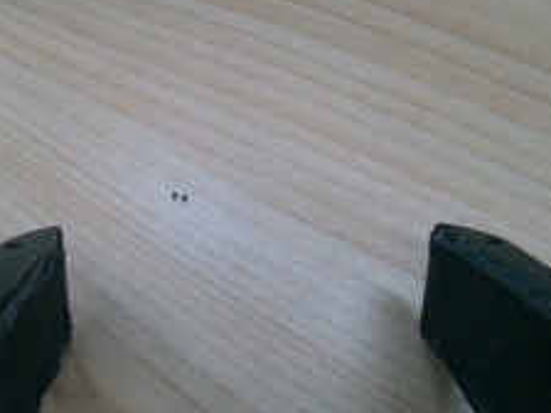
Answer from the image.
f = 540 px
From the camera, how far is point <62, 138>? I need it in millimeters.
Approximately 124mm
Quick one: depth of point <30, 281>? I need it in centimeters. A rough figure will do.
Approximately 7cm
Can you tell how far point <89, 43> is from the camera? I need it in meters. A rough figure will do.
Approximately 0.14m
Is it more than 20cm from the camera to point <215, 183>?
Nope
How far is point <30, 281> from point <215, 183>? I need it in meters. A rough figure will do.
Approximately 0.06m
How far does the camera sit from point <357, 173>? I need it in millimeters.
Approximately 129mm
